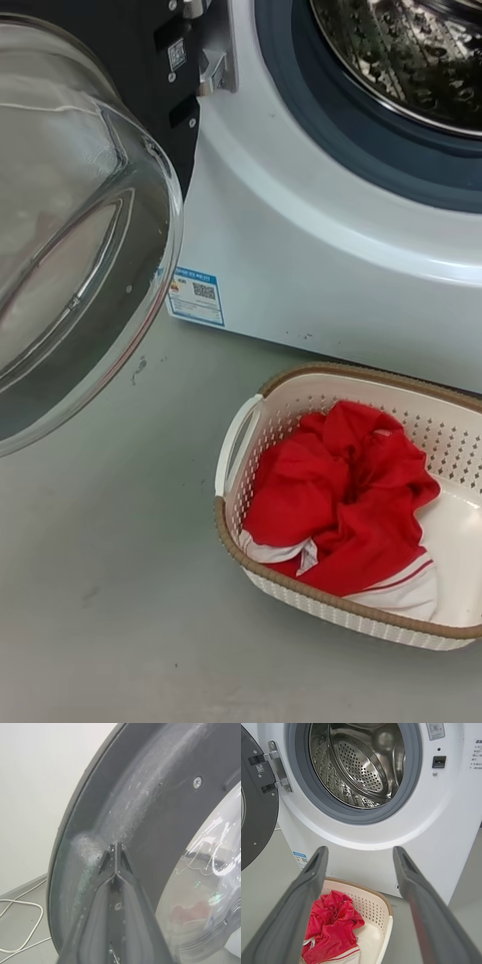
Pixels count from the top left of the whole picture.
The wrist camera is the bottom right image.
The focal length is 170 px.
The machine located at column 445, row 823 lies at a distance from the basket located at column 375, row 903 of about 30 centimetres.
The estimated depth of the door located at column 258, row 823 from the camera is 45 centimetres.
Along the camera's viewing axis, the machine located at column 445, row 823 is 37 centimetres out.
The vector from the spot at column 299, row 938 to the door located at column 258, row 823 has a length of 47 centimetres.
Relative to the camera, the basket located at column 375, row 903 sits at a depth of 51 centimetres.
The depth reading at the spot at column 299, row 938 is 7 centimetres.
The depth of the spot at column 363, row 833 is 50 centimetres.
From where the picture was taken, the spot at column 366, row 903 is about 54 centimetres away.
